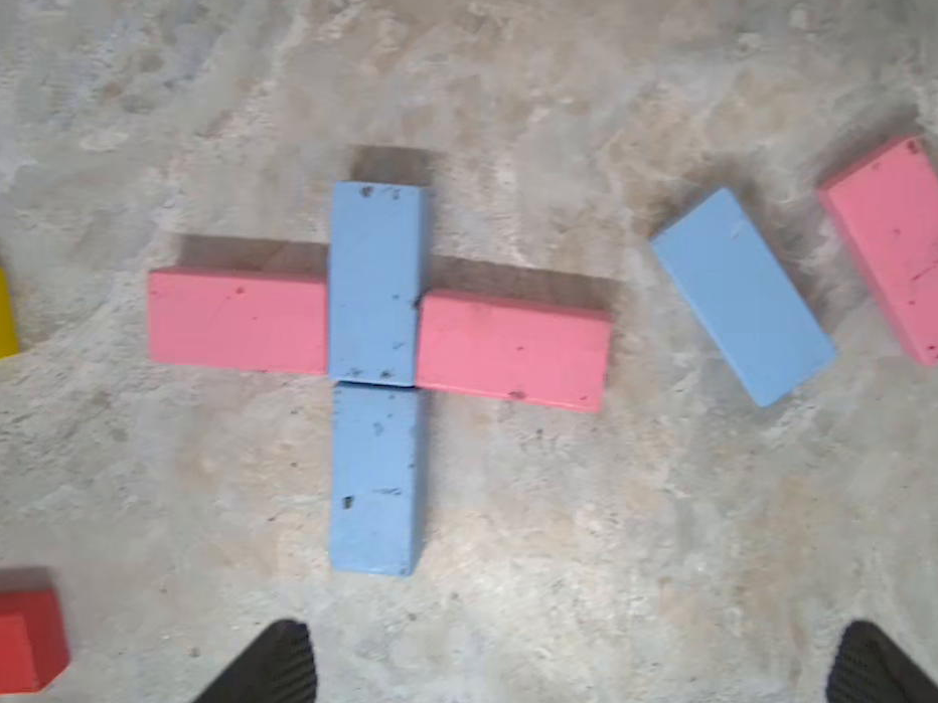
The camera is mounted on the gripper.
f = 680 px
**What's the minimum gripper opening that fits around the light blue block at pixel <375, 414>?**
That'd be about 3.1 cm.

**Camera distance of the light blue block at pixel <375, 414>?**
Roughly 22.3 cm.

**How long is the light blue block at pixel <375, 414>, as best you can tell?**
About 6.0 cm.

